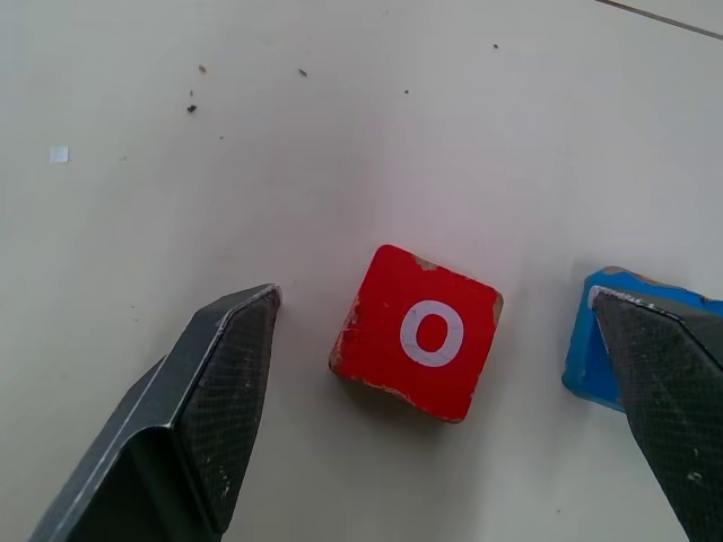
Query: How much further from the camera does the surface at [698, 43] appear to be than the surface at [433, 457]?
Result: about 0.046 meters
Query: How much further from the camera does the surface at [137, 265] appear to be than the surface at [662, 329]?
Result: about 0.025 meters
Query: How much further from the camera does the surface at [181, 194] appear to be than the surface at [643, 438]?
Result: about 0.028 meters
Query: please estimate depth for the surface at [669, 381]
Result: about 0.071 meters
Query: Taking depth into account, what's the distance between the surface at [669, 381] and the surface at [181, 194]?
Result: about 0.104 meters
Query: How far are the surface at [643, 438] and the surface at [137, 265] from each other?
Result: about 0.106 meters
Query: Straight-line distance, the surface at [662, 329] to the surface at [433, 457]?
Result: about 0.051 meters
